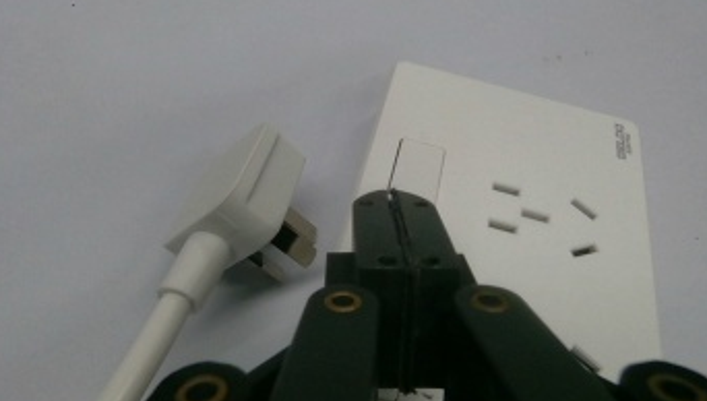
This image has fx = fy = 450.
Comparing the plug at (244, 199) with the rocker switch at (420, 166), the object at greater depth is the rocker switch.
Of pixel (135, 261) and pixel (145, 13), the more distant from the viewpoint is pixel (145, 13).
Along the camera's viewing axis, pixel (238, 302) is 13 cm out.
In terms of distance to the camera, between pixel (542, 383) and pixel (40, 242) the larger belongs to pixel (40, 242).
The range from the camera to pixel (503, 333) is 6 cm.
